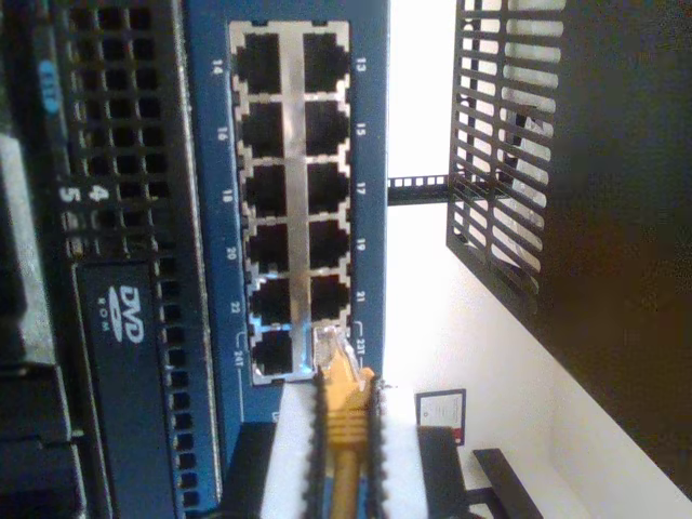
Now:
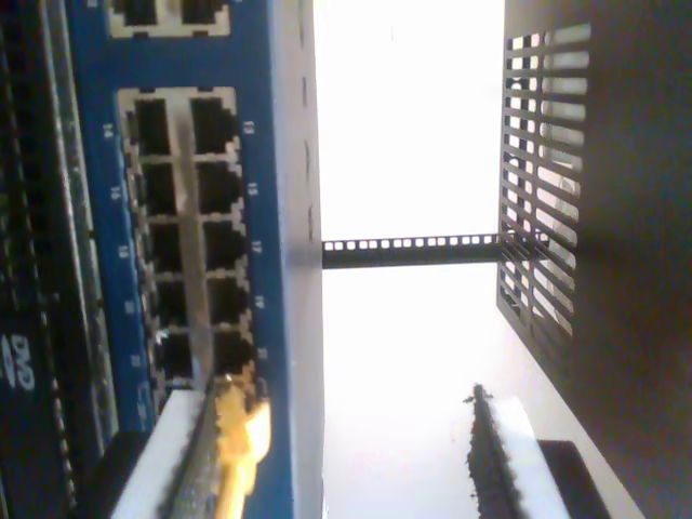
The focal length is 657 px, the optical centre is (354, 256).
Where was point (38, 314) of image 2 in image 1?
[151, 262]
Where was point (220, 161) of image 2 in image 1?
[330, 101]
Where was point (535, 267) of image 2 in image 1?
[495, 206]
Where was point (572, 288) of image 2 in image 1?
[540, 225]
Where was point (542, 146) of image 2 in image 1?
[504, 88]
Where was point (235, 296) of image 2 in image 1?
[336, 239]
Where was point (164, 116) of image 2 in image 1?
[277, 52]
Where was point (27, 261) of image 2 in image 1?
[140, 207]
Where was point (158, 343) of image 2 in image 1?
[257, 288]
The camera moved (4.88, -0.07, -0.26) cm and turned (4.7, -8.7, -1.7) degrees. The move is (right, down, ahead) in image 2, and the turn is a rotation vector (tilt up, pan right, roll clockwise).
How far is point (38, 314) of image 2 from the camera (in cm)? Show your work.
In image 1: (151, 262)
Lens distortion: small
Without the rotation = (151, 262) rotated by (-4.7, 8.7, 1.7) degrees = (255, 311)
Parallax in x = 255 - 38 = 217 px
Pixels from centre = 255 - 354 = -99 px
Depth = (focal length * move right - pixels from centre * move ahead) / parallax = (657 * 4.88 - (-99) * (-0.26)) / 217 = (3206.16 - 25.74) / 217 = 3180.42 / 217 = 14.7 cm
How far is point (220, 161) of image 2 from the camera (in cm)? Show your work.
In image 1: (330, 101)
Lens distortion: small
Without the rotation = (330, 101) rotated by (-4.7, 8.7, 1.7) degrees = (434, 157)
Parallax in x = 434 - 220 = 214 px
Pixels from centre = 434 - 354 = 80 px
Depth = (focal length * move right - pixels from centre * move ahead) / parallax = (657 * 4.88 - 80 * (-0.26)) / 214 = (3206.16 - (-20.8)) / 214 = 3226.96 / 214 = 15.1 cm
